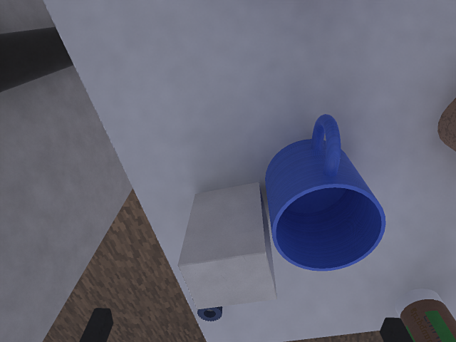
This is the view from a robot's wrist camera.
side offset from the gripper to the gear (cm; positive means right) = -3.2
offset from gripper axis to the spot at pixel (x=335, y=107) (cm; count right and down as positive) = +8.5, -2.7
the mug L/R of the fingertips = right
the box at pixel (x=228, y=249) separation from fingertips (cm) = 11.9
fingertip distance (the spot at pixel (x=241, y=206)) (cm) = 16.5
forward distance from the fingertips along the approach axis to the gear (cm) = 19.4
axial distance tip to the mug (cm) = 18.0
the spot at pixel (x=189, y=172) horizontal offset from tool tip (cm; count right as positive) = -4.8
